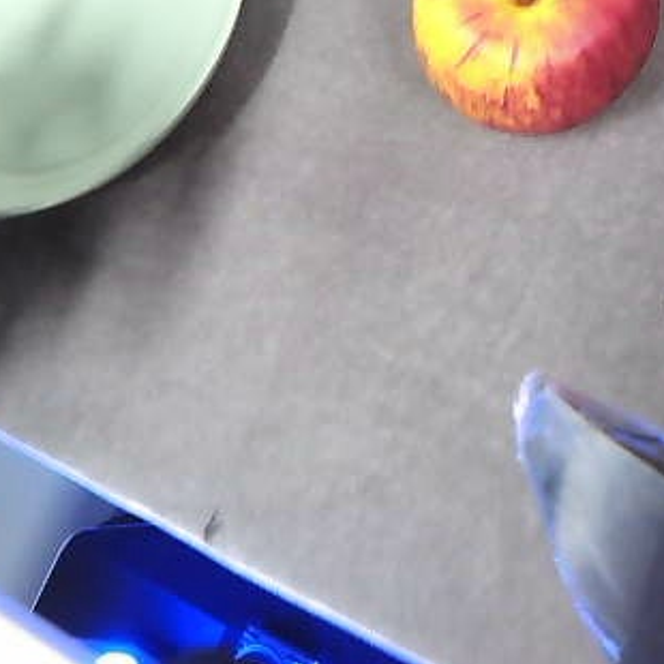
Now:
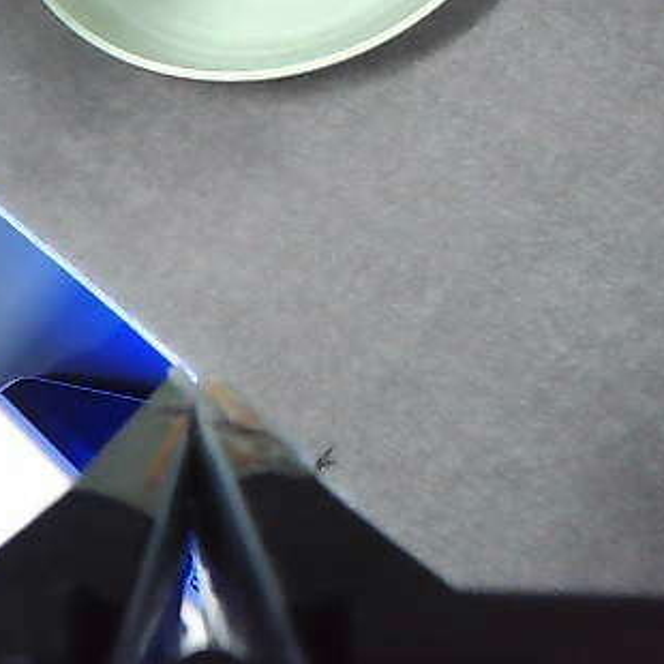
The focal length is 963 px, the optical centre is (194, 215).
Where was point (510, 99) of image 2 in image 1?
[296, 148]
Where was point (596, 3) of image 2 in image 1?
[346, 42]
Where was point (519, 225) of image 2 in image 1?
[328, 258]
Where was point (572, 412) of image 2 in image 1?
[413, 415]
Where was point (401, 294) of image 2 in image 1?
[244, 352]
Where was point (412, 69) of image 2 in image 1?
[209, 148]
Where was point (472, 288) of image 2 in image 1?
[302, 327]
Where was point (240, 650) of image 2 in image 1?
on the gripper
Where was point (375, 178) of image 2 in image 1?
[200, 254]
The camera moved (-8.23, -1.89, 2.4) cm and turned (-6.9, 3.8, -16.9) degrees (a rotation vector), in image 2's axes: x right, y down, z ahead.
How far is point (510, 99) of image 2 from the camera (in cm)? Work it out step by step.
Same point in image 1: (296, 148)
Lens distortion: small
Without the rotation = (296, 148) rotated by (6.9, -3.8, 16.9) degrees = (266, 56)
Disparity in x = 266 - 510 = -244 px
Pixels from centre = 266 - 194 = 72 px
Depth = (focal length · move right - pixels from centre · move ahead) / disparity = (963 · (-8.23) - 72 · 2.4) / (-244) = (-7925.49 - 172.8) / (-244) = -8098.29 / (-244) = 33.2 cm
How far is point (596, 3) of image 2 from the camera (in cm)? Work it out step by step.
Same point in image 1: (346, 42)
Lens distortion: small
Without the rotation = (346, 42) rotated by (6.9, -3.8, 16.9) degrees = (347, -33)
Disparity in x = 347 - 596 = -249 px
Pixels from centre = 347 - 194 = 153 px
Depth = (focal length · move right - pixels from centre · move ahead) / disparity = (963 · (-8.23) - 153 · 2.4) / (-249) = (-7925.49 - 367.2) / (-249) = -8292.69 / (-249) = 33.3 cm
